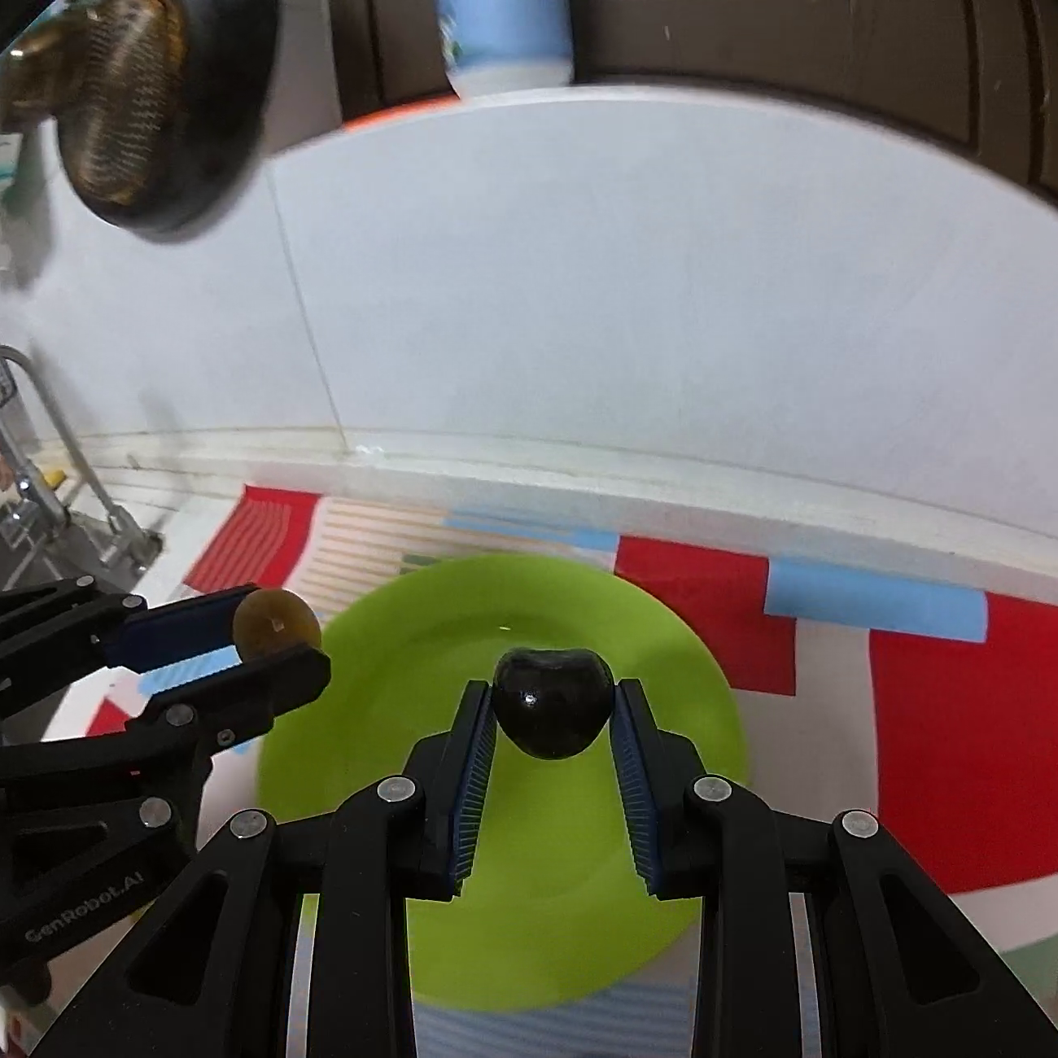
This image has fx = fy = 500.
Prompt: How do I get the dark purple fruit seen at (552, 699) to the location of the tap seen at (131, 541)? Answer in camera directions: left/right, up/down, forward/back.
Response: 36.9 cm to the left, 4.7 cm up, 21.8 cm forward.

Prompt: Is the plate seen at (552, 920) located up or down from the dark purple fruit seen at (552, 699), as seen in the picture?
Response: Down.

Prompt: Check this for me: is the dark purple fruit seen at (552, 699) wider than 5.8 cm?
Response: No.

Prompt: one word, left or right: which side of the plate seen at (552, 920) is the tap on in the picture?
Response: Left.

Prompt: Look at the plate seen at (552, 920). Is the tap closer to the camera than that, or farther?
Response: Farther.

